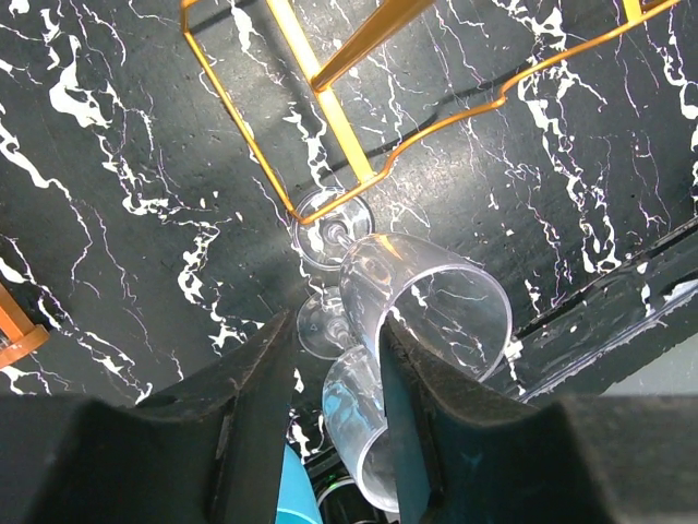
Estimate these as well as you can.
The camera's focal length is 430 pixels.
straight-line distance the point at column 173, row 427 to the point at column 239, row 259 (centimeters) = 30
less depth (the point at column 239, row 259 vs the point at column 173, row 427) = point at column 173, row 427
the point at column 650, row 248 vs the point at column 221, row 324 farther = point at column 650, row 248
closer one (the point at column 407, row 480, the point at column 435, row 150) = point at column 407, row 480
the point at column 537, row 59 depth (from camera) (centimeters) = 35
the point at column 650, row 248 to the point at column 221, row 324 straight line (centimeters) = 43
the point at column 435, row 150 distance from the point at column 537, row 59 (centimeters) = 11
